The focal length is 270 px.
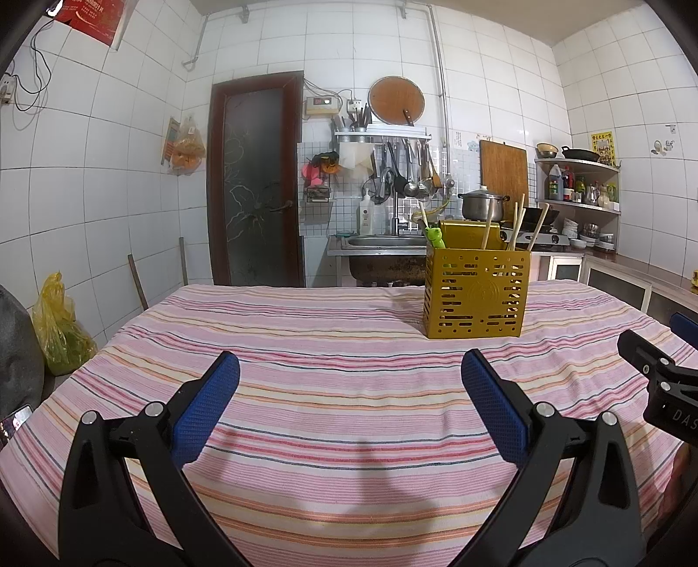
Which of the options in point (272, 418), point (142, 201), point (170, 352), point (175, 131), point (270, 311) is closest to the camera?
point (272, 418)

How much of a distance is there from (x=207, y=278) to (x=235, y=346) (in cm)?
162.5

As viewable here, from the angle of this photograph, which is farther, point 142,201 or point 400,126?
point 400,126

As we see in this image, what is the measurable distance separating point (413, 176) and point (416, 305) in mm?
1264

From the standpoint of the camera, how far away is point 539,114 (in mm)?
1488

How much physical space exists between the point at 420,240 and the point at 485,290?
1.11 metres

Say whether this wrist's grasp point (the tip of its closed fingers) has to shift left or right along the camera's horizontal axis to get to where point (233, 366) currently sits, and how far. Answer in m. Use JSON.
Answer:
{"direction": "left", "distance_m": 0.047}

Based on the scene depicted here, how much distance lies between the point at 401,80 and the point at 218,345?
6.043 feet

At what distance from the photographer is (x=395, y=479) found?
0.15 m

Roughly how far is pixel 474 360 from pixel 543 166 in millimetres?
2266

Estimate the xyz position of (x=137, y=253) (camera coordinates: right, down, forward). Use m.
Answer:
(-1.169, -0.133, 1.150)

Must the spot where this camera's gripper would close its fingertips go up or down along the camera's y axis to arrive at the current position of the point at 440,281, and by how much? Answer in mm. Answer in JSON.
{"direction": "up", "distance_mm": 30}

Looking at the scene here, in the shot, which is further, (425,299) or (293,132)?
(293,132)

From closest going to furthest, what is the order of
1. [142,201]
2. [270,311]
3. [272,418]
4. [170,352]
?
[272,418] < [170,352] < [270,311] < [142,201]

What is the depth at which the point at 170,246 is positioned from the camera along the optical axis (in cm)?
150.0

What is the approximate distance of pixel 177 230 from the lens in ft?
5.20

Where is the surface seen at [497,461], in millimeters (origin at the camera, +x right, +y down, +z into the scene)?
(117, 145, 152)

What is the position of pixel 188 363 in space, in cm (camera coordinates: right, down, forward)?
(-20.0, 10.6, 28.0)

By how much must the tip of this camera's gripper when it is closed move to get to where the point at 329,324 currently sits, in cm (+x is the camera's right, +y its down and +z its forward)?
(-3.0, 3.7, 27.8)

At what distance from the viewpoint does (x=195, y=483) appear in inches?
5.15

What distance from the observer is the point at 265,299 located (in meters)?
0.51

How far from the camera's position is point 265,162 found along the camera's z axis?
5.098 ft

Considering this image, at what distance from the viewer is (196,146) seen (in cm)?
139.5

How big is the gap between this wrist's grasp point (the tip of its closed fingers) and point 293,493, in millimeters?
123

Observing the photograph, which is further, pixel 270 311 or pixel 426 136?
pixel 426 136

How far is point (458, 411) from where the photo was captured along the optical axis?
0.711 feet

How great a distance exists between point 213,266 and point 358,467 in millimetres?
1817
